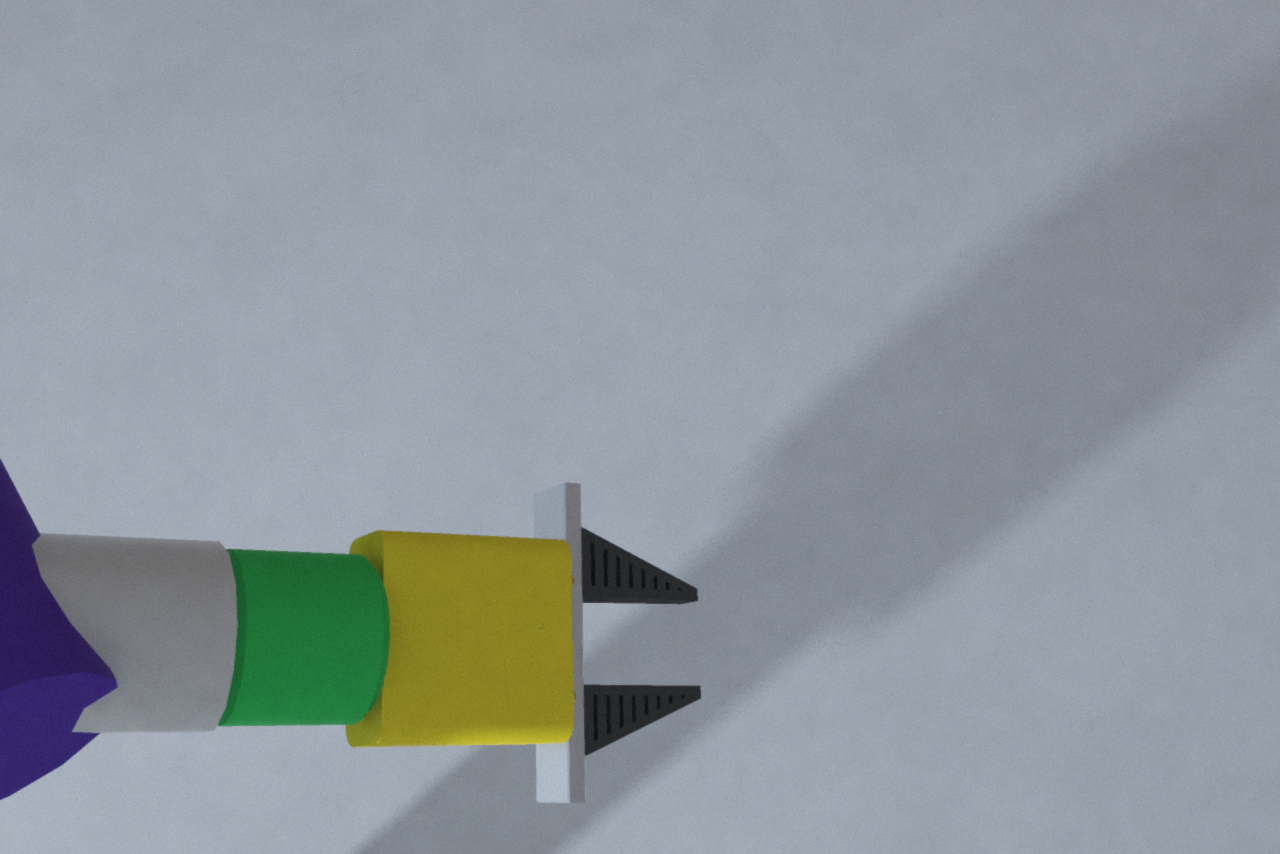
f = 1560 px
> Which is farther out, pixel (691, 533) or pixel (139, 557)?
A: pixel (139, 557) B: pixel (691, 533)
B
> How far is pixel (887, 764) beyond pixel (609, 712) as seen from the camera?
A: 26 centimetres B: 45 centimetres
A
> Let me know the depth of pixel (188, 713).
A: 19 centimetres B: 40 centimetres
B
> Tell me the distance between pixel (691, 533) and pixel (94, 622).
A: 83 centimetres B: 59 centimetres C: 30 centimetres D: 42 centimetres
D
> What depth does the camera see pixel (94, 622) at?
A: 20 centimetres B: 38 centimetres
B
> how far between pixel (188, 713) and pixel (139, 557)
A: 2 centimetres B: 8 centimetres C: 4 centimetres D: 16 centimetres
C
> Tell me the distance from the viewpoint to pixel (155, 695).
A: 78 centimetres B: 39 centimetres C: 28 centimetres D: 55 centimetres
B
